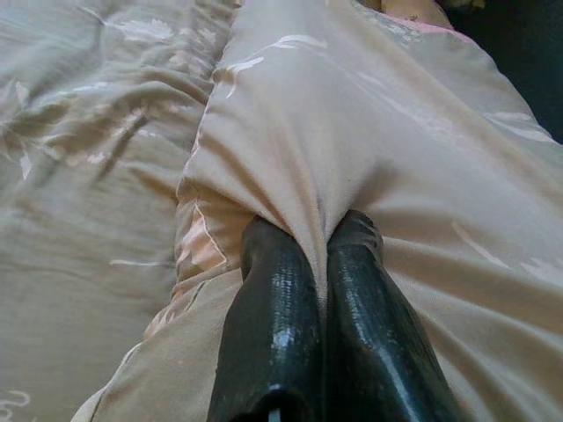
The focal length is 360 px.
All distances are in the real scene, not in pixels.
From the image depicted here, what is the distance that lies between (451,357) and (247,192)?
70 millimetres

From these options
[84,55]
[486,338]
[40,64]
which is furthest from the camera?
[84,55]

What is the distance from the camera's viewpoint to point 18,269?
26.6 cm

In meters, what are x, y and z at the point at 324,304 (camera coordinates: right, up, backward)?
(0.007, -0.017, -0.064)

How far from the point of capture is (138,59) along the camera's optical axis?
0.417 meters

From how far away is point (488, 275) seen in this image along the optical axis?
0.107 metres

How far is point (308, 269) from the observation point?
6.8cm

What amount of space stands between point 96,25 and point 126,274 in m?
0.322

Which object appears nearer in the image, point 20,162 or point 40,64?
point 20,162

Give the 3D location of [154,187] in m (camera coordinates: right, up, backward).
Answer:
(-0.126, 0.023, -0.339)

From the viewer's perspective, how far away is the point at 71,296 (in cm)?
27.0

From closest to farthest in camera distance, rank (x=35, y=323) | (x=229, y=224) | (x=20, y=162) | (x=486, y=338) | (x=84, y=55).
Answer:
(x=486, y=338) → (x=229, y=224) → (x=35, y=323) → (x=20, y=162) → (x=84, y=55)

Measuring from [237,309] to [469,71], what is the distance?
0.502 metres

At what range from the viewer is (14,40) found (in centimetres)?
36.2

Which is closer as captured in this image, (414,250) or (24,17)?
(414,250)

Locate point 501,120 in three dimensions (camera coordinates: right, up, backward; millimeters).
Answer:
(249, 106, -402)

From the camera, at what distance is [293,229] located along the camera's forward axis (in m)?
0.078

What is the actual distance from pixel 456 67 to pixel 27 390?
1.767 feet

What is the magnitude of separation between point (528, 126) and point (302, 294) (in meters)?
0.456

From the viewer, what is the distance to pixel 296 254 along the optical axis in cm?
7.0

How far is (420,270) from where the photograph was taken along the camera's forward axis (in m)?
0.105

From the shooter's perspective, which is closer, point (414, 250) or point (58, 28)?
point (414, 250)
